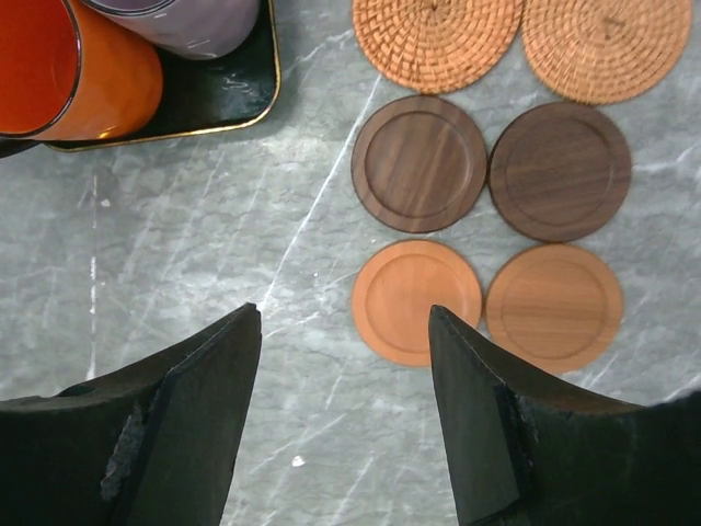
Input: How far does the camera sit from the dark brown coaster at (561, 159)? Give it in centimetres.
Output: Roughly 27.6 cm.
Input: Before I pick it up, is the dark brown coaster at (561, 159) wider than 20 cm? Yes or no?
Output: No.
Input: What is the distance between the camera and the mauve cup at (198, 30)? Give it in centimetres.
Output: Roughly 23.6 cm.
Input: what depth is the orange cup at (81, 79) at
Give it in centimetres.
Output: Roughly 21.5 cm.
